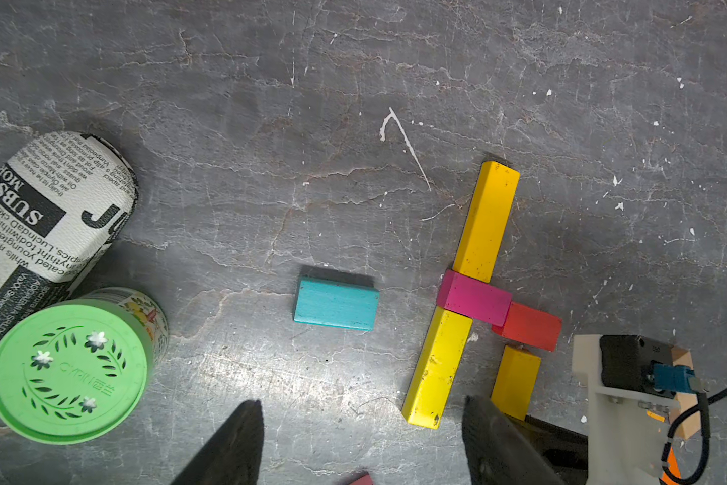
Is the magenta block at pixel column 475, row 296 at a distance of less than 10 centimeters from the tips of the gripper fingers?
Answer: No
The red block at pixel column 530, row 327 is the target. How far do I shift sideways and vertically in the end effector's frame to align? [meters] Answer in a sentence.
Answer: In the gripper's own frame, pointing the fingers straight at the red block at pixel column 530, row 327 calls for a shift of 0.15 meters to the right and 0.11 meters down.
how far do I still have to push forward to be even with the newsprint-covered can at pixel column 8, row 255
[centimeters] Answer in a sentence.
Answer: Counting only the direction the gripper points, the newsprint-covered can at pixel column 8, row 255 is ahead of the jaw tips by 9 centimeters.
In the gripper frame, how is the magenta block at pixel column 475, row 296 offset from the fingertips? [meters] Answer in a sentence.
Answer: In the end effector's own frame, reaching the magenta block at pixel column 475, row 296 takes a move of 0.09 meters to the right, 0.08 meters down and 0.16 meters forward.
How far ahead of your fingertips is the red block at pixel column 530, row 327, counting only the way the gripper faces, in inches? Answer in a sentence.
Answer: The gripper's remaining advance to be level with the red block at pixel column 530, row 327 is 7 inches.
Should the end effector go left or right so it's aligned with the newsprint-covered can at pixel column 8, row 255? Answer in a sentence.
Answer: To center on the newsprint-covered can at pixel column 8, row 255, the arm must translate left.
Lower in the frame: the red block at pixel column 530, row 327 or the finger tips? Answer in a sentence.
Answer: In the frame, the finger tips appear lower than the red block at pixel column 530, row 327.
